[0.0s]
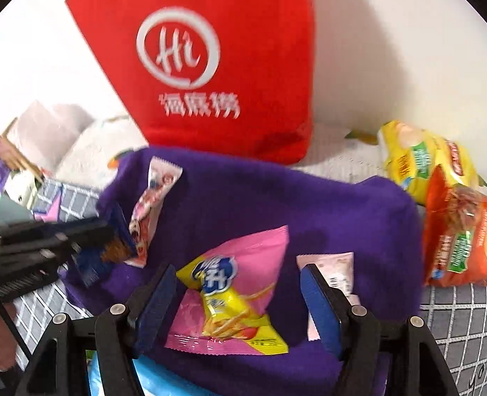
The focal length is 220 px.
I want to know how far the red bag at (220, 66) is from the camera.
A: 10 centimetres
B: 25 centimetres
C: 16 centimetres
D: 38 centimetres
C

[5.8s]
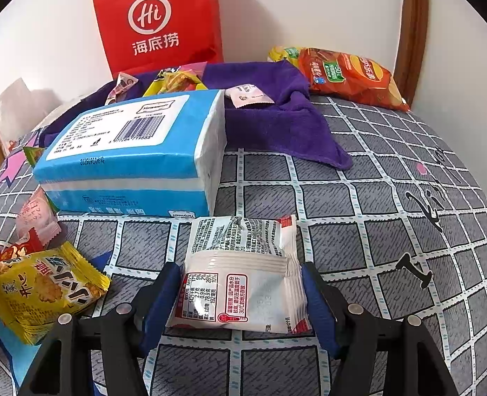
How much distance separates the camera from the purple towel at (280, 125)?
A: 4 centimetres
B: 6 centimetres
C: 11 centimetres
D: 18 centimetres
D

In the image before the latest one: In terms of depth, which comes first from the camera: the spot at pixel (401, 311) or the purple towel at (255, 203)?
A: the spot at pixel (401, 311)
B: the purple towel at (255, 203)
A

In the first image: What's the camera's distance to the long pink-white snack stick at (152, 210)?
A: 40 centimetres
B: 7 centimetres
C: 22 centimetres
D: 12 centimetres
C

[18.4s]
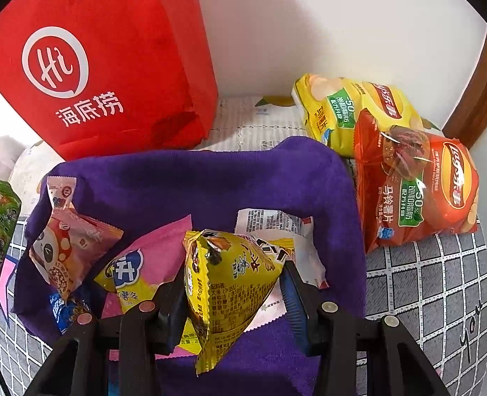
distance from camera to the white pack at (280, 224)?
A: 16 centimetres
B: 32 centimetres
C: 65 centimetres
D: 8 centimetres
A

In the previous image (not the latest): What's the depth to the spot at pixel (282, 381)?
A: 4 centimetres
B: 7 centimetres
B

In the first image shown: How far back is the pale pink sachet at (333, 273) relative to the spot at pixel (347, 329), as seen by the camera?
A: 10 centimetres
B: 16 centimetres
A

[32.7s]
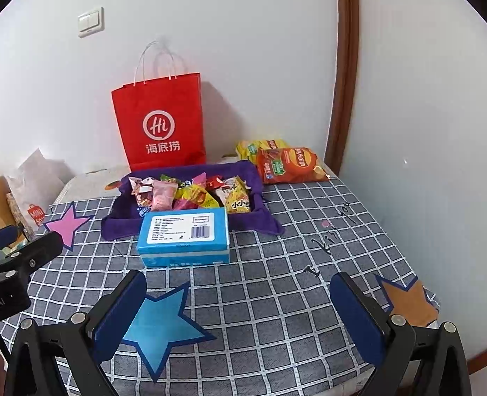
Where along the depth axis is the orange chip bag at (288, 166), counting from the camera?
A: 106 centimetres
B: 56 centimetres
B

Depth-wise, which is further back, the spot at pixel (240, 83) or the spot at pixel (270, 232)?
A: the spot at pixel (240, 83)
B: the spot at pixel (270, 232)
A

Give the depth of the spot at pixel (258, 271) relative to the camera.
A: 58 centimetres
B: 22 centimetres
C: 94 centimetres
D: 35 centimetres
D

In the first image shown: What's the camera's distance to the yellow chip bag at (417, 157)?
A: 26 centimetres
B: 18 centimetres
B

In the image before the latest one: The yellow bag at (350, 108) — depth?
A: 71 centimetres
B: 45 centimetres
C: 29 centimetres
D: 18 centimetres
D

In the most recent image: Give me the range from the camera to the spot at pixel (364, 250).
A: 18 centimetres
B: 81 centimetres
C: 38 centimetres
C

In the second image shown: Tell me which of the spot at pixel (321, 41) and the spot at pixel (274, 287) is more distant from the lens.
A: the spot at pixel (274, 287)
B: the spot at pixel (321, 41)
B

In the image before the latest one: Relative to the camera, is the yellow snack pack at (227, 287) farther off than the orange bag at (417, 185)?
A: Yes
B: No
B

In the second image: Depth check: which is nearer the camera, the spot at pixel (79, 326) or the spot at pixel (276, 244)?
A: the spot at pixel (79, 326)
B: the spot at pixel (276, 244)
A

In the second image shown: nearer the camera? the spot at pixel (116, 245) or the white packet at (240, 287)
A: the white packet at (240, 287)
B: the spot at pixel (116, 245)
A

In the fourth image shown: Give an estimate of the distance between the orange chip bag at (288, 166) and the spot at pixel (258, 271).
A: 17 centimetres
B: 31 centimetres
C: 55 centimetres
B

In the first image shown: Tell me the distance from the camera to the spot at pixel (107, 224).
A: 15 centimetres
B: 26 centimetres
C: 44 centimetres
A

